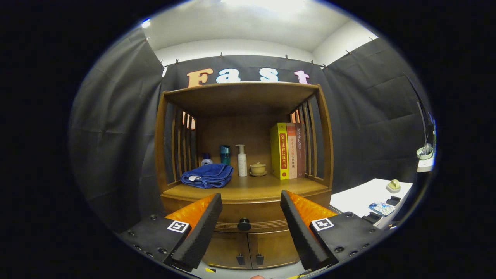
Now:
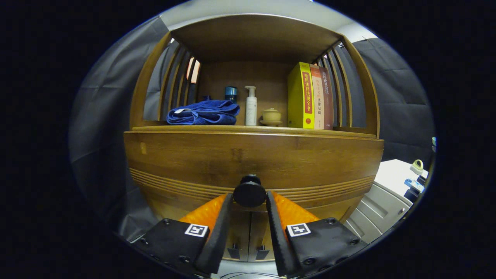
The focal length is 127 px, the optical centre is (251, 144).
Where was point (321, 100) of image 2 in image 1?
[294, 157]
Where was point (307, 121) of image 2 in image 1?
[283, 174]
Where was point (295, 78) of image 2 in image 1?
[275, 135]
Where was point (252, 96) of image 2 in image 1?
[242, 153]
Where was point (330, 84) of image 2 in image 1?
[303, 137]
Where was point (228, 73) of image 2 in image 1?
[220, 129]
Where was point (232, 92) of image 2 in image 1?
[226, 151]
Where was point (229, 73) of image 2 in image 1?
[221, 128]
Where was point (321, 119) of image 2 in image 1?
[295, 171]
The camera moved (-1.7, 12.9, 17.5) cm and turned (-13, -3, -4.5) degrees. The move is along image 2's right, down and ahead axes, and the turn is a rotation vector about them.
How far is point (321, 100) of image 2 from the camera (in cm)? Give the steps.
In image 1: (294, 157)
Lens distortion: too large to triangulate
Depth ≈ 36.9 cm
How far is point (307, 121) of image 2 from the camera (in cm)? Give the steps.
In image 1: (283, 174)
Lens distortion: too large to triangulate
Depth ≈ 37.6 cm
